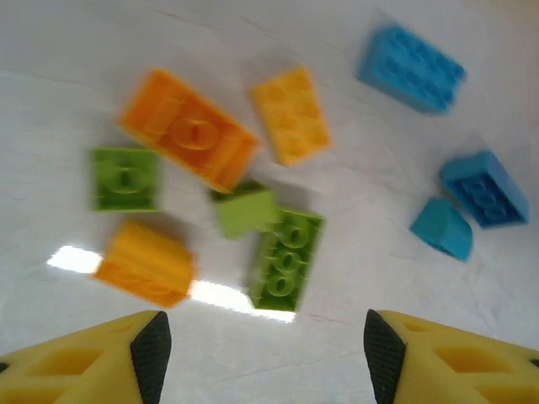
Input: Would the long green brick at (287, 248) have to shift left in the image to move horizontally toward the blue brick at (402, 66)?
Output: no
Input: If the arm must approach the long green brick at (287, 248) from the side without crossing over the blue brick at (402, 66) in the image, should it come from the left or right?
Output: left
